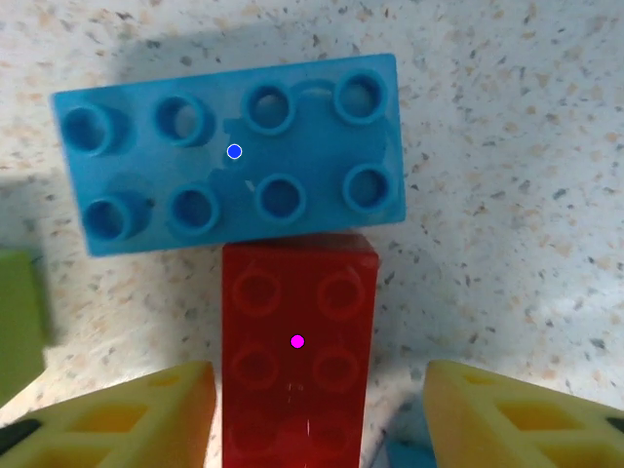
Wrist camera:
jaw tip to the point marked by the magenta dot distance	2.0 centimetres.
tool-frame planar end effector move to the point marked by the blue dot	Left: 1.6 centimetres, up: 5.5 centimetres.
